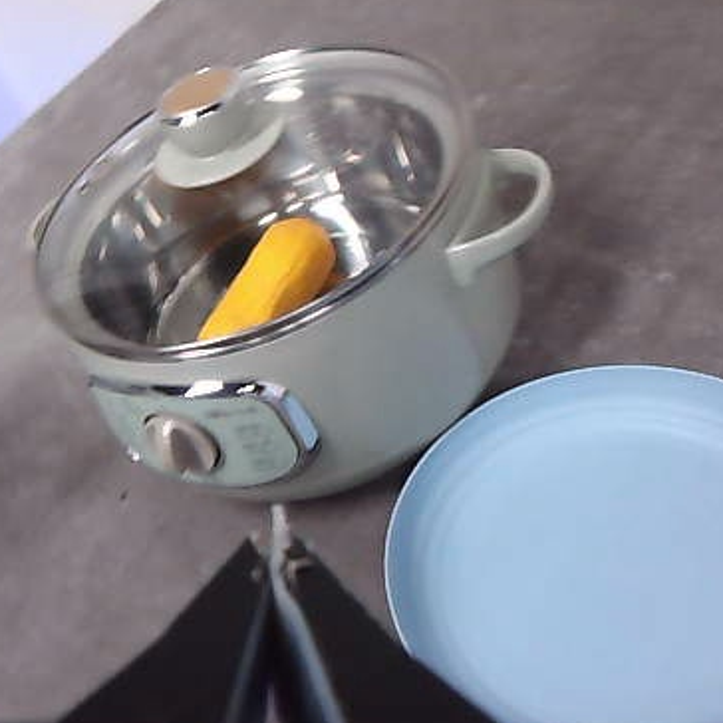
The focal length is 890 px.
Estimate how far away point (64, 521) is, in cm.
54.6
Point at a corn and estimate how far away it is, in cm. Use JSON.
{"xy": [287, 269], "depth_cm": 49.3}
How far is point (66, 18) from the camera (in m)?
1.334
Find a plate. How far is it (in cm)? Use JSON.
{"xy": [636, 555], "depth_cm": 39.9}
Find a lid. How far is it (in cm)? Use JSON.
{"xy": [348, 140], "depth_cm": 52.5}
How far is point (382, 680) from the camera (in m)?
0.088
